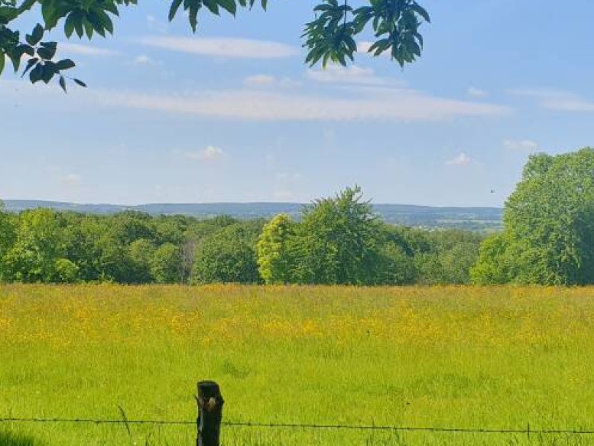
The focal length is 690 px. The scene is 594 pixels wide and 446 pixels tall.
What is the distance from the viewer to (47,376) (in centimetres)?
883

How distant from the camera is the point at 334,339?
11.9m

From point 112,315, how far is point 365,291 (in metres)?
8.34

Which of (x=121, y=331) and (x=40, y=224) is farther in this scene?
(x=40, y=224)

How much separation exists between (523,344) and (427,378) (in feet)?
10.7

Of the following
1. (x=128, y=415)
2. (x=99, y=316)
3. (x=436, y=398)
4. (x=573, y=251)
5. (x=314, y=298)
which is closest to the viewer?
(x=128, y=415)

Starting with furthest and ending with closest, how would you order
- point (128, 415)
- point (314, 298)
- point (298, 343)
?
point (314, 298) > point (298, 343) > point (128, 415)

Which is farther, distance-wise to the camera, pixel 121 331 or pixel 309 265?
pixel 309 265

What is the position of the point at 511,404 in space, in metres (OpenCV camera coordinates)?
(2.38, 2.02, 7.92)

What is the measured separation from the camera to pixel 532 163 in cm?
5326

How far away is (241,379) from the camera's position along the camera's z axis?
8.90m

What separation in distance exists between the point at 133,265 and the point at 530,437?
69.9m

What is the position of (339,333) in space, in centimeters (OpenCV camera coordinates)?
(74, 199, 1251)

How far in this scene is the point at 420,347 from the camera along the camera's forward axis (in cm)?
1130

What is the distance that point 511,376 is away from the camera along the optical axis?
373 inches

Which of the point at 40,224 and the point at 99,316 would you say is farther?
the point at 40,224

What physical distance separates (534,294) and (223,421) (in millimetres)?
15063

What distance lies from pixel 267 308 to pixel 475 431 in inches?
408

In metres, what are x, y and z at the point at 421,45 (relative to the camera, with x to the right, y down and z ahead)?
(0.76, -1.09, 4.31)

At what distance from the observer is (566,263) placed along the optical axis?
165ft

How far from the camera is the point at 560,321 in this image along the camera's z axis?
14.3m

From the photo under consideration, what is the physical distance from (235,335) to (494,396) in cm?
505

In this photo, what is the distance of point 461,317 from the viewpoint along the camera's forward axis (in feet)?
49.2
